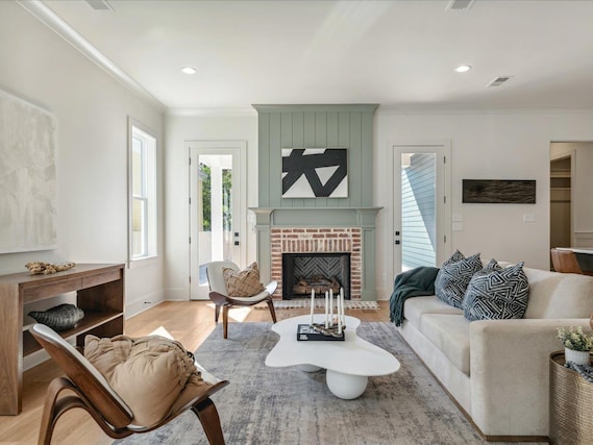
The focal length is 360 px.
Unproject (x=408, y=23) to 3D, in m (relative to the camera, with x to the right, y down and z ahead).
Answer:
(0.90, -1.60, 2.84)

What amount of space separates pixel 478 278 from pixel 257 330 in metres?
2.16

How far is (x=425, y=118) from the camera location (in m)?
4.98

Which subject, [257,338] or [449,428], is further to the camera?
[257,338]

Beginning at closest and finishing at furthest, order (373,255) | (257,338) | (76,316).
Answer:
1. (76,316)
2. (257,338)
3. (373,255)

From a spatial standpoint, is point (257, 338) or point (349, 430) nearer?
point (349, 430)

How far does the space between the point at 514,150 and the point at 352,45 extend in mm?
3127

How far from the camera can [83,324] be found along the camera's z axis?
9.11 ft

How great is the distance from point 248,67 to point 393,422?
3385 mm

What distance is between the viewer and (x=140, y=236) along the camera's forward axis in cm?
468

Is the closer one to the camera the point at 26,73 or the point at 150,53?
the point at 26,73

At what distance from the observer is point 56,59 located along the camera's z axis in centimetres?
306

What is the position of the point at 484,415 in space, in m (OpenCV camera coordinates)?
(0.92, 0.95, 1.72)

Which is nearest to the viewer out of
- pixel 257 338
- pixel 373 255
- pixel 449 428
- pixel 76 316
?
pixel 449 428

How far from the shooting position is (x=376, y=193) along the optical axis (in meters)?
5.01

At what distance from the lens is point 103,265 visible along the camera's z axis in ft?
10.1

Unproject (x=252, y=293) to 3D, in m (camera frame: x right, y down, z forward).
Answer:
(-0.44, 0.72, 3.64)

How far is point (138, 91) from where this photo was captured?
4328 millimetres

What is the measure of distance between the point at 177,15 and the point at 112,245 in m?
2.39

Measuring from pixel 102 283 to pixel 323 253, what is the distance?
2.85 metres

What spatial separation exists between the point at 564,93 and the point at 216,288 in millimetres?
4770

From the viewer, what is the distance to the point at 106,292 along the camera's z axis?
319cm

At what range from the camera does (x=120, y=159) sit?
4.07 meters
